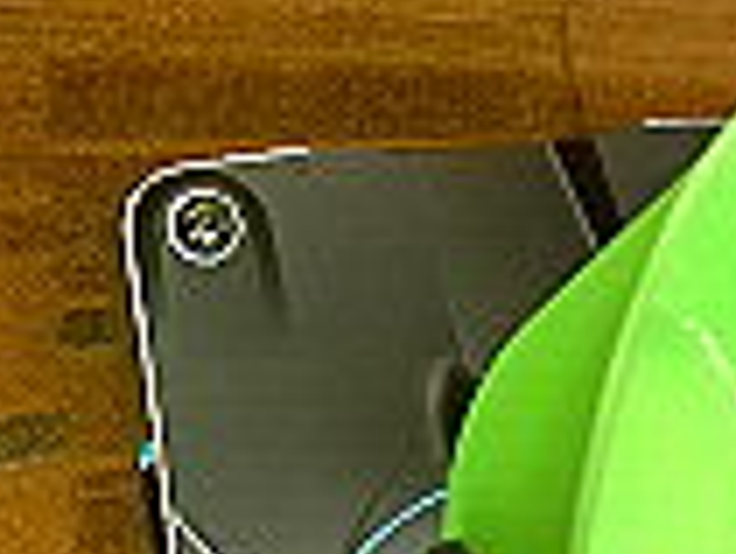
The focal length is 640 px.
Please determine how far apart the surface at (634, 445) and the surface at (711, 417) are. Use cm. A rough figure will do.
Answer:
3cm.
Please determine how far apart the surface at (410, 529) and the surface at (283, 178) are. Use cm. A rough figure will do.
Answer:
27cm.
Please determine how far apart the surface at (732, 319) and the surface at (585, 115) are. Use cm. A rough figure will do.
Answer:
85cm.
Figure out whether the surface at (410, 529) or the surface at (283, 178) is nearer the camera.
Answer:
The surface at (410, 529).
Which of the surface at (185, 403) or the surface at (634, 445) is the shorter distance from the camera?
Answer:
The surface at (634, 445).
